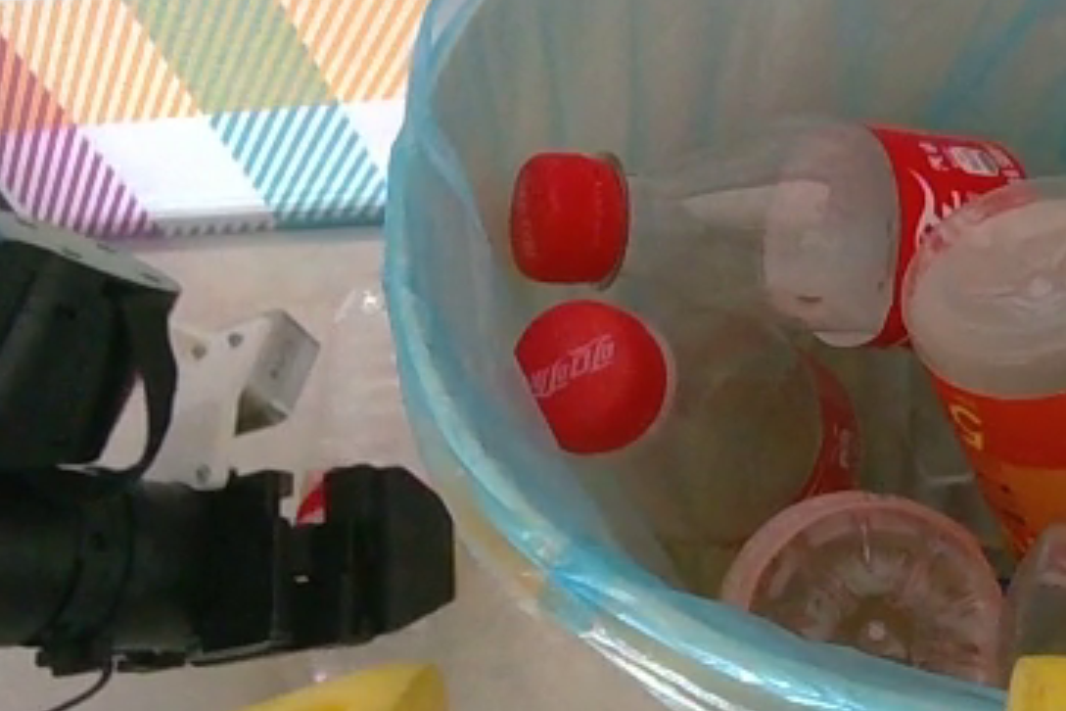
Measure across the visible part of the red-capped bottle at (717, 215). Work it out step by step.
Real span: about 9.5 cm
Opposite edges: (515, 188), (917, 243)
Apparent span = sqrt((917 - 515)^2 + (243 - 188)^2) = 406 px
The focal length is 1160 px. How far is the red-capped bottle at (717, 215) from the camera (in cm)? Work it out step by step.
Distance from the camera = focal length * real span / apparent span = 1160 * 9.5 / 406 = 27.1 cm
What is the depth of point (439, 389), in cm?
20.0
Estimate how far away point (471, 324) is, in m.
0.21
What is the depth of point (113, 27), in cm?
60.9
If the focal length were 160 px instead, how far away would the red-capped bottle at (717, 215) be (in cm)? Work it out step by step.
Distance from the camera = focal length * real span / apparent span = 160 * 9.5 / 406 = 3.7 cm
